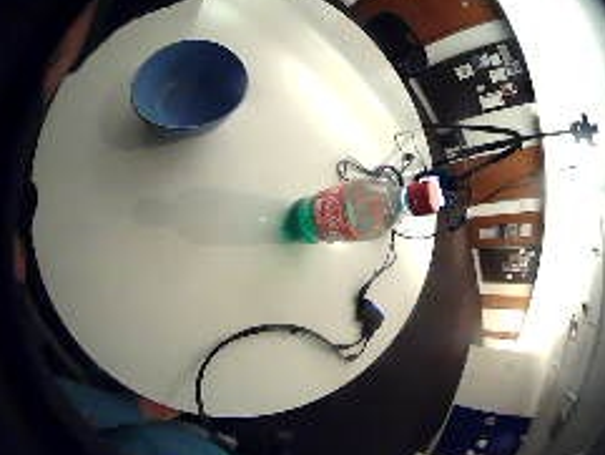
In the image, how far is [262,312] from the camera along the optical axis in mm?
268

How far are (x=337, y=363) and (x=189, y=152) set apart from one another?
1.431 ft

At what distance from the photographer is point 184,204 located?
0.232 m

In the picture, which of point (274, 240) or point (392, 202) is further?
point (274, 240)

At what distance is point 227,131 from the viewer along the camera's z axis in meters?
0.269

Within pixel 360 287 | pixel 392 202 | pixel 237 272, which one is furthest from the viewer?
pixel 360 287

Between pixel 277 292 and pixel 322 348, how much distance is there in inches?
5.53

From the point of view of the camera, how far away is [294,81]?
33.4 cm

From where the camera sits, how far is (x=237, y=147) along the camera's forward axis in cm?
27.4

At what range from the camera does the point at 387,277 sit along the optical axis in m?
0.422

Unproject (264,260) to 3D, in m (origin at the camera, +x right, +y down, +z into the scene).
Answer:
(-0.057, 0.048, 0.282)

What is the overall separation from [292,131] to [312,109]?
0.270ft

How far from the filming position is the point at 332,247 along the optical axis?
0.349 metres

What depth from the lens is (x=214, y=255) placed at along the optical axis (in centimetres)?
24.6

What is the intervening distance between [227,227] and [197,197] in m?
0.057

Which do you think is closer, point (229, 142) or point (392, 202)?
point (392, 202)

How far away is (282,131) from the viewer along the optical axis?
1.036 feet

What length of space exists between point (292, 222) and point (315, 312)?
161mm

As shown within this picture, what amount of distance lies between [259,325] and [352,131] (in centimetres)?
43.6

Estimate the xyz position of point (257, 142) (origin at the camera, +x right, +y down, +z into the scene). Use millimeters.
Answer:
(-76, -136, 293)

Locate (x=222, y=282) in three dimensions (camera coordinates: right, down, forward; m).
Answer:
(-0.110, 0.073, 0.247)

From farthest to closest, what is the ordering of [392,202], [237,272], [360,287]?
[360,287]
[237,272]
[392,202]
